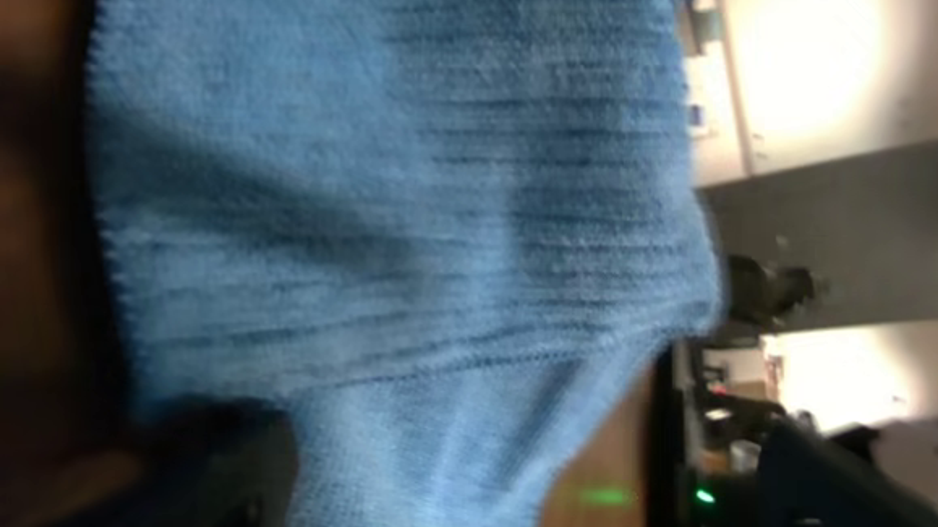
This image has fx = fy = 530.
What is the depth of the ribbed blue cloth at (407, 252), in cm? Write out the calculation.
Actual size ≈ 13.5 cm
Opposite edges: (107, 252), (712, 252)
Apparent size = 712 - 107 = 605 px
Depth = focal length · actual size / apparent size = 530 · 13.5 / 605 = 11.8 cm
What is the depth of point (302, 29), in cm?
11.0
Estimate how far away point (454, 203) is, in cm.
12.6
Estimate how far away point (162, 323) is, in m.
0.08
